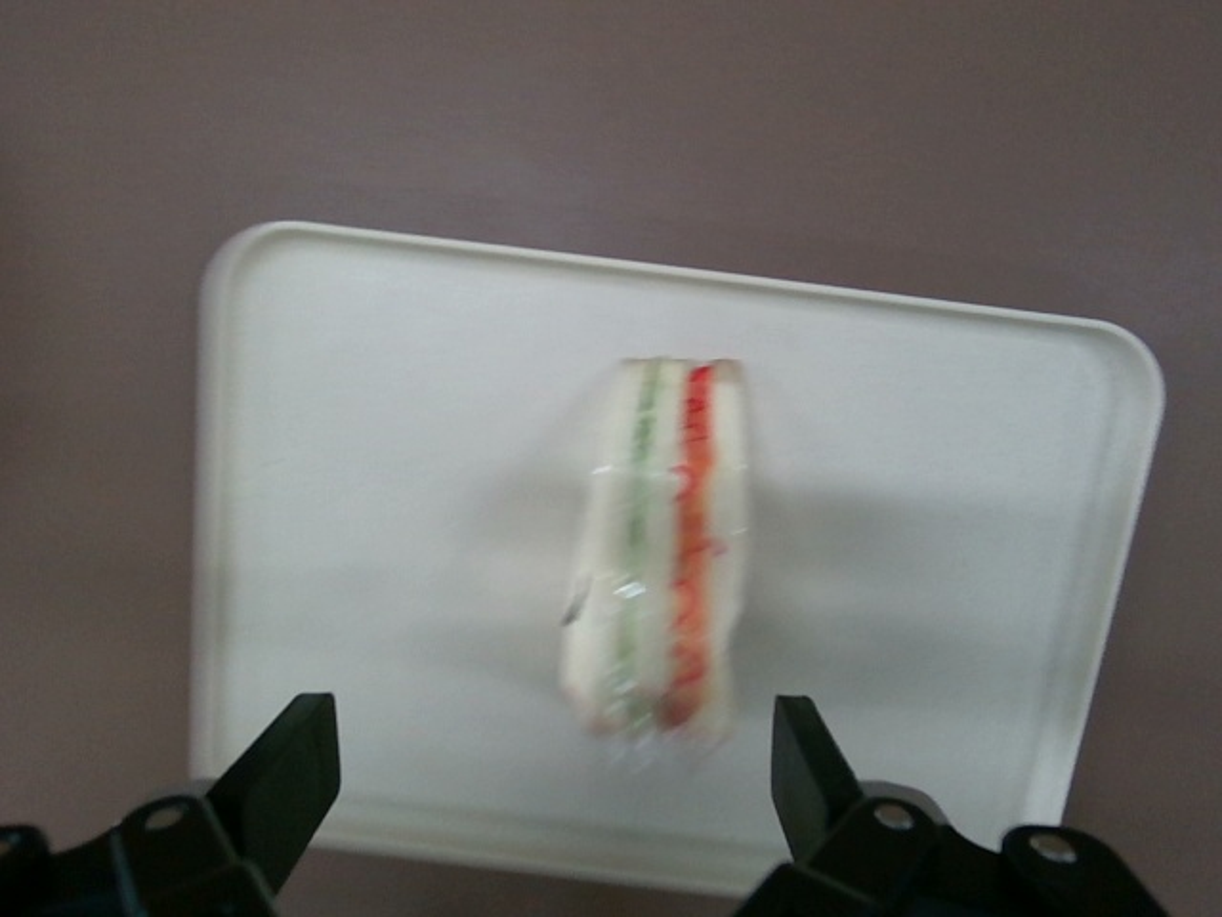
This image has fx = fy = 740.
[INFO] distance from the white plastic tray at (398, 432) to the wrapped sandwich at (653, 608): 13 centimetres
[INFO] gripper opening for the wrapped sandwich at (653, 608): 6 centimetres
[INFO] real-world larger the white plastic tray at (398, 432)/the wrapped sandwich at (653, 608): the white plastic tray
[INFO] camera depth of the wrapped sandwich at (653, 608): 26 centimetres
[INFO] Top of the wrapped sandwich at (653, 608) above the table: 6 centimetres
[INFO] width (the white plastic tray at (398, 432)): 27 centimetres
